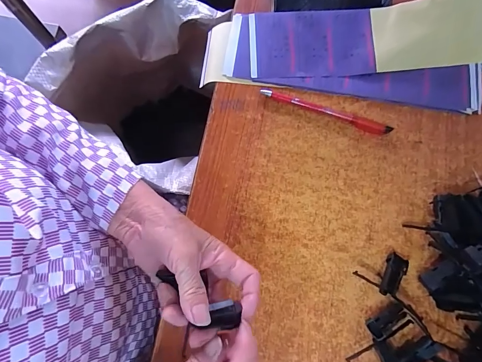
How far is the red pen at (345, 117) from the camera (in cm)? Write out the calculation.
Edges: (260, 89), (388, 132)
Actual size across the view ≈ 17.9 cm
Size in the image = sqrt((388 - 260)^2 + (132 - 89)^2) = 135 px
Focal length ≈ 300 px
Distance = focal length * actual size / size in the image = 300 * 17.9 / 135 = 39.8 cm
